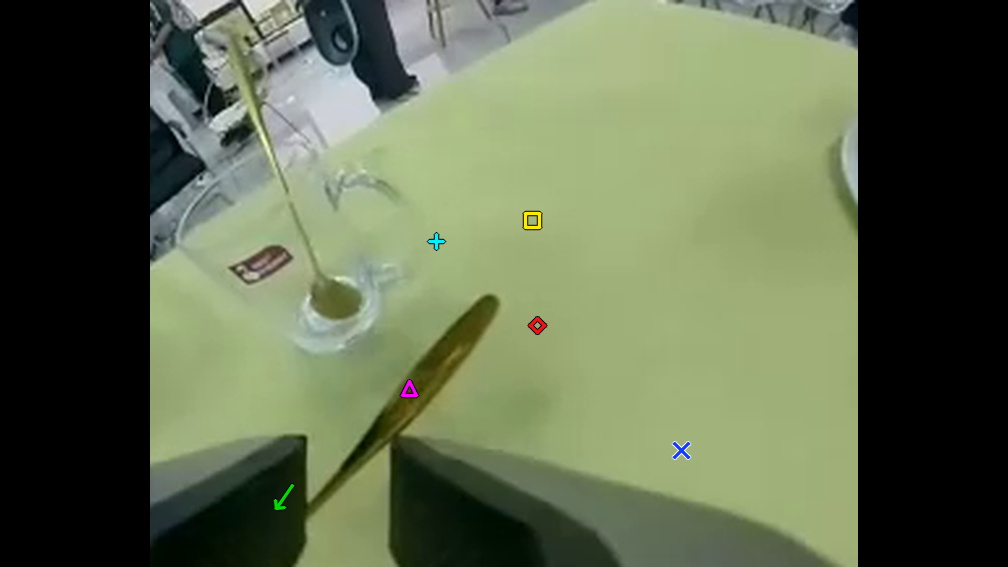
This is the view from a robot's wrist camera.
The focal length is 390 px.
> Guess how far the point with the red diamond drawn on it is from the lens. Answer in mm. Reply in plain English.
The depth is 184 millimeters.
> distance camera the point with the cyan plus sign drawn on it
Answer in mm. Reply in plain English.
232 millimeters, roughly.
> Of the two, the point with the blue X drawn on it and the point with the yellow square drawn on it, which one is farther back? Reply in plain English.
My answer is the point with the yellow square drawn on it.
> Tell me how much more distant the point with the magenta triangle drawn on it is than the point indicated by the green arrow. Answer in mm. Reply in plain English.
Approximately 93 millimeters.
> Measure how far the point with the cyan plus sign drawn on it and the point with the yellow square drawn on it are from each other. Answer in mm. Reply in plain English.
~57 millimeters
